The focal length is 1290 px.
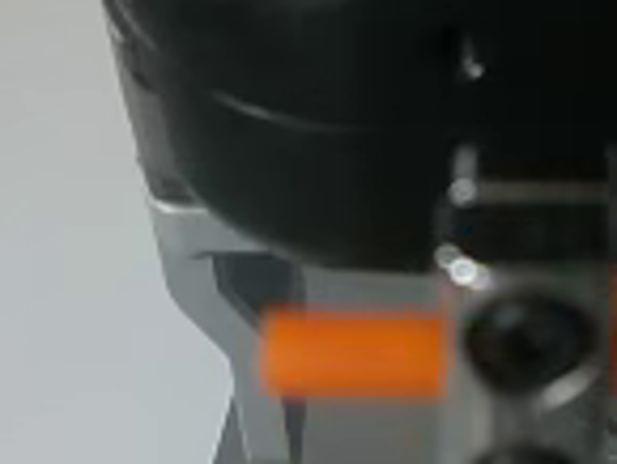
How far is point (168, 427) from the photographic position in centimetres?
112.7

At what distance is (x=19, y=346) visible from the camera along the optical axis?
123.4cm

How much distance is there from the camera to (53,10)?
1.767 meters

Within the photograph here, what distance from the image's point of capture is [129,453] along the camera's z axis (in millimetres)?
1108

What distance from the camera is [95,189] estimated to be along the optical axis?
1431 mm

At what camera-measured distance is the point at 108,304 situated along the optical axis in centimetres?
127.0

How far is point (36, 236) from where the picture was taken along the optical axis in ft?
4.507
